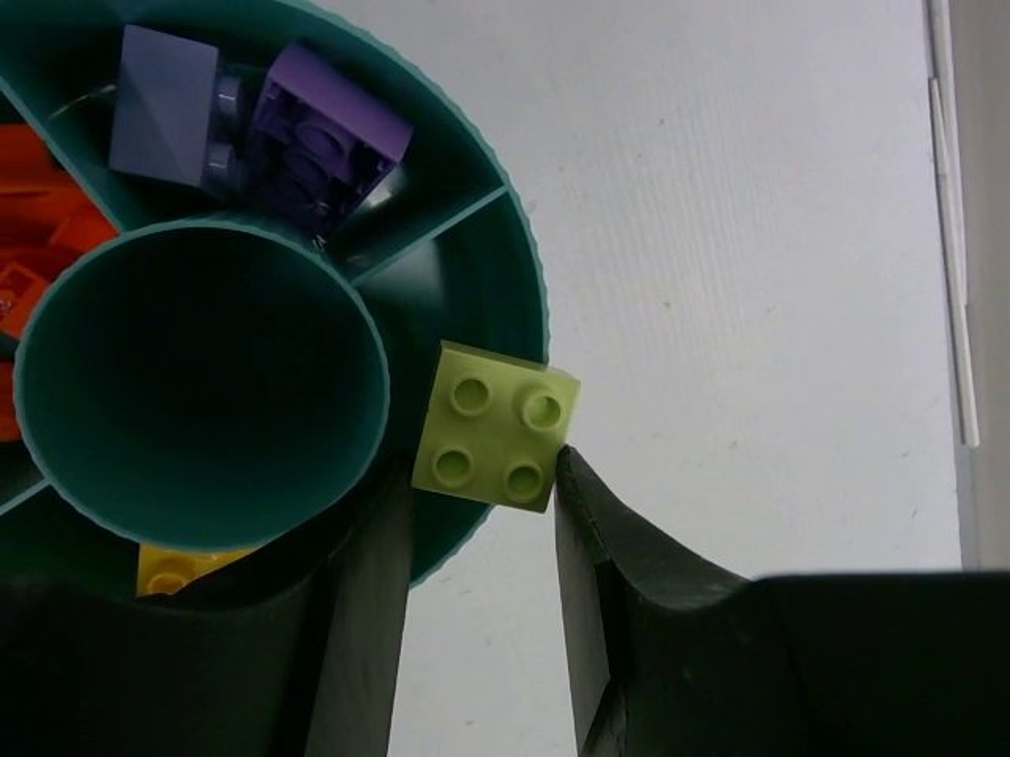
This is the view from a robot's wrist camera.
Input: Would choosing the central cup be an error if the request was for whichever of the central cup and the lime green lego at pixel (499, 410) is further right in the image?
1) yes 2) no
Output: 1
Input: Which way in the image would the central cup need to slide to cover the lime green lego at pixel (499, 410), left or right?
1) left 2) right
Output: 2
